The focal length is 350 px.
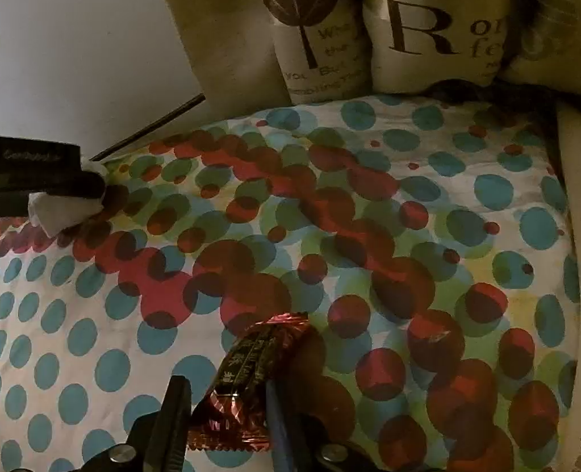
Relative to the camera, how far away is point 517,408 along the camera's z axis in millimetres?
114

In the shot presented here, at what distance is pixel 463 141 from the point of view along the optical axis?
20.5 centimetres

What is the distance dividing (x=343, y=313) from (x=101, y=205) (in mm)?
186

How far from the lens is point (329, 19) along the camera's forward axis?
168mm

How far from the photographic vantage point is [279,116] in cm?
23.6

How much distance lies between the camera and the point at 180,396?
0.092 metres

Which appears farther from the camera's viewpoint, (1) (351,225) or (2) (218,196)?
(2) (218,196)

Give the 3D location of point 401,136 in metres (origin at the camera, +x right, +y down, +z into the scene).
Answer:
(0.074, -0.066, 0.216)

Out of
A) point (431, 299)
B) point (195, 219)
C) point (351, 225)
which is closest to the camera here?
point (431, 299)

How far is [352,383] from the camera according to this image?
13.3 cm

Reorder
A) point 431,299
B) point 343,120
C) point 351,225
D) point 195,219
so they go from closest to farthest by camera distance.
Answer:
point 431,299 < point 351,225 < point 195,219 < point 343,120

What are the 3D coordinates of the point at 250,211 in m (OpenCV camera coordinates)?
(-0.023, -0.014, 0.198)

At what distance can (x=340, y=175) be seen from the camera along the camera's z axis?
20.1 cm

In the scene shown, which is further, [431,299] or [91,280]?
[91,280]

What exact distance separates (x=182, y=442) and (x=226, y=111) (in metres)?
0.222

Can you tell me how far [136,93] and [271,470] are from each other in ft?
0.863

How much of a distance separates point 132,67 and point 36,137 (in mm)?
120

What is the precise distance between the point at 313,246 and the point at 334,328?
4.4cm

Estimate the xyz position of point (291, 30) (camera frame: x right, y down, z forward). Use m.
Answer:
(0.006, -0.119, 0.176)

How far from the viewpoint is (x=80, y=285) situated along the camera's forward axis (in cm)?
19.2

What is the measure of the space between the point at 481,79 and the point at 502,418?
0.651ft

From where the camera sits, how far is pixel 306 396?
0.135 meters

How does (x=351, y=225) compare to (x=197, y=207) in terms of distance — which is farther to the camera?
(x=197, y=207)
